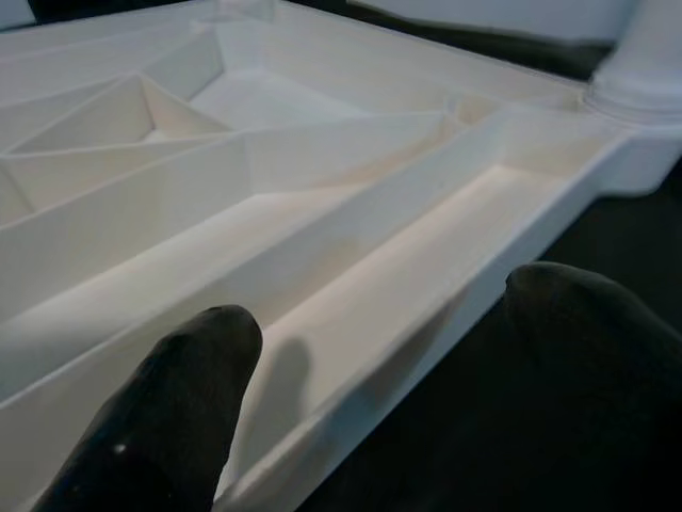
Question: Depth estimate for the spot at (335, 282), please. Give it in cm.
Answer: 16.9cm

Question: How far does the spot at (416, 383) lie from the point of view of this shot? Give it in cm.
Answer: 14.6cm

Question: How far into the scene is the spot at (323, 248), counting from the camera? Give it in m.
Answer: 0.166m

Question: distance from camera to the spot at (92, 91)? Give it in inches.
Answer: 9.4in

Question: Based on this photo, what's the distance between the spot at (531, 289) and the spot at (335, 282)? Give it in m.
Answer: 0.087m

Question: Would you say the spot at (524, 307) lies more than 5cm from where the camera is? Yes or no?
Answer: yes

